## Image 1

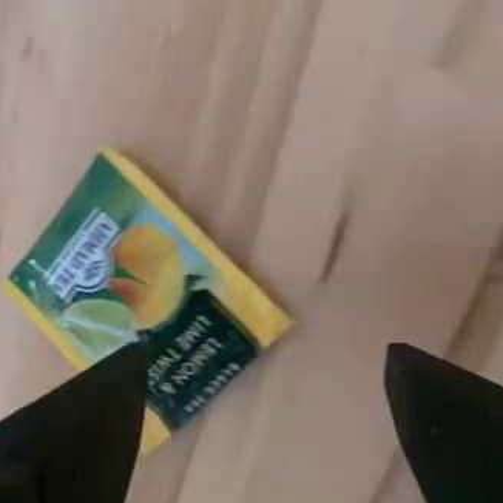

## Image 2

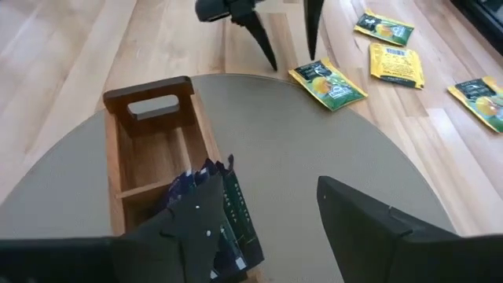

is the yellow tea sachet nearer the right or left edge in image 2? Right
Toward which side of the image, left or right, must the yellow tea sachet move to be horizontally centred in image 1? Right
